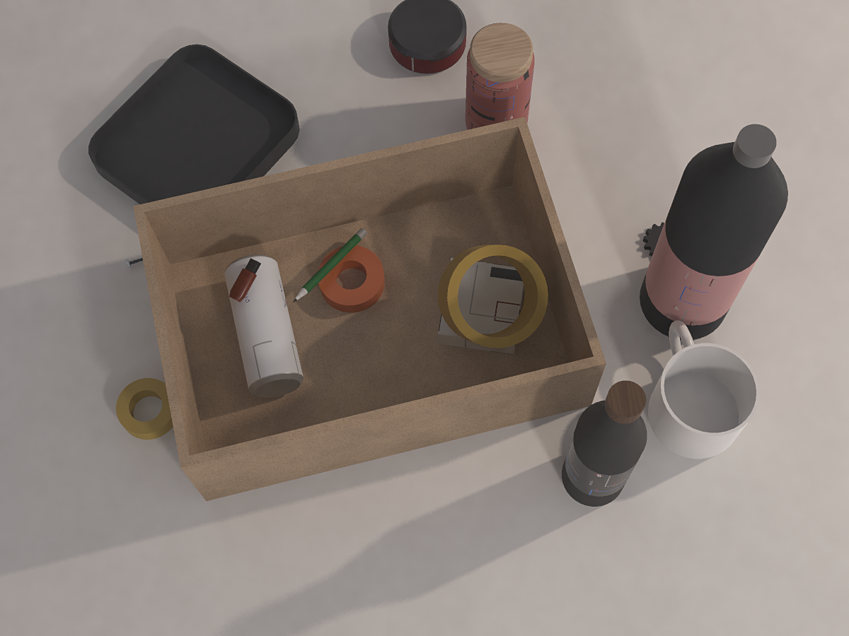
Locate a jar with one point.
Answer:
(499, 75)

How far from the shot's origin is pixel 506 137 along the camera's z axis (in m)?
1.176

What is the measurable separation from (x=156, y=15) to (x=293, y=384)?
482 mm

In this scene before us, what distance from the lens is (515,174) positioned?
123.8 centimetres

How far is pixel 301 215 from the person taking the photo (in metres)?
1.216

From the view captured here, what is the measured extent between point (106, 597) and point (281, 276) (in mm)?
354

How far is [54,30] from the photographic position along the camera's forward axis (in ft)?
4.454

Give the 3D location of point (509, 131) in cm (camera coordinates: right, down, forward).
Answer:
(8.1, -17.9, 116.7)

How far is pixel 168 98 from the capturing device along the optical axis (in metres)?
1.318

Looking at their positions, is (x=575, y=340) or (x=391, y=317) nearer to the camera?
(x=575, y=340)

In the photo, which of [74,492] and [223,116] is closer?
[74,492]

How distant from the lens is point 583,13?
1.354 metres

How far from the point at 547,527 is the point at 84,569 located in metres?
0.432

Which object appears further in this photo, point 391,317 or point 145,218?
point 391,317

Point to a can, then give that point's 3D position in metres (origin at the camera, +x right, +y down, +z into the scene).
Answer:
(264,331), at (-0.152, 0.012, 1.156)

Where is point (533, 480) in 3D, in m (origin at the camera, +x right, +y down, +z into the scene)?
(0.103, 0.155, 1.154)

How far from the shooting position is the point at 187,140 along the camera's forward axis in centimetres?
129.8

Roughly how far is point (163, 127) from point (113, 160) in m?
0.064

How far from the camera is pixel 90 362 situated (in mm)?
1207
